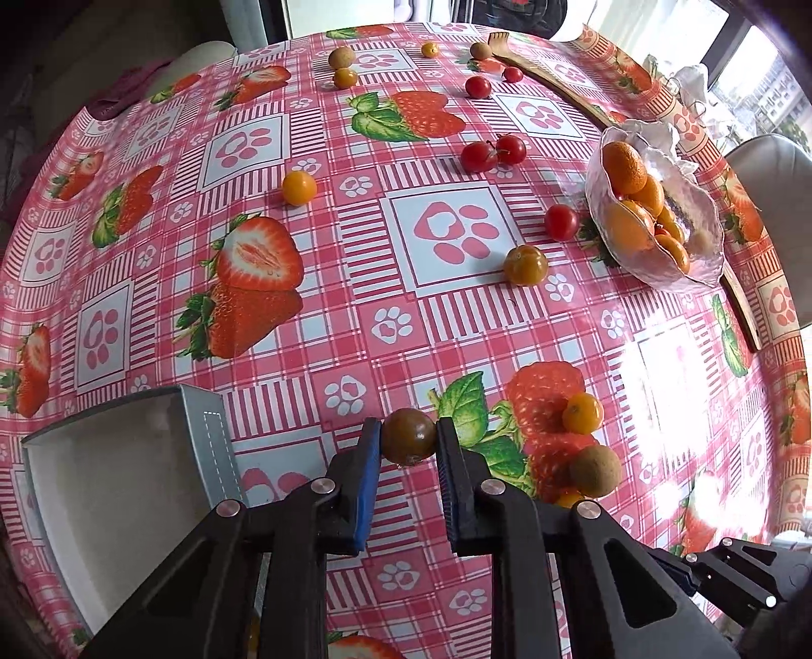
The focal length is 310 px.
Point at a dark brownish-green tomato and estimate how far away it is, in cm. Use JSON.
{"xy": [410, 436], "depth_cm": 11.2}
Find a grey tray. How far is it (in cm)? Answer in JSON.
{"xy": [203, 436], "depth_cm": 10.6}
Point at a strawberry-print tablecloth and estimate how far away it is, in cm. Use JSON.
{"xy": [356, 284], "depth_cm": 15.8}
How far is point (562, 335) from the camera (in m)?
0.16
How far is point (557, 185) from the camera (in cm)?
18.6
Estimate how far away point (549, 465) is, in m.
0.14
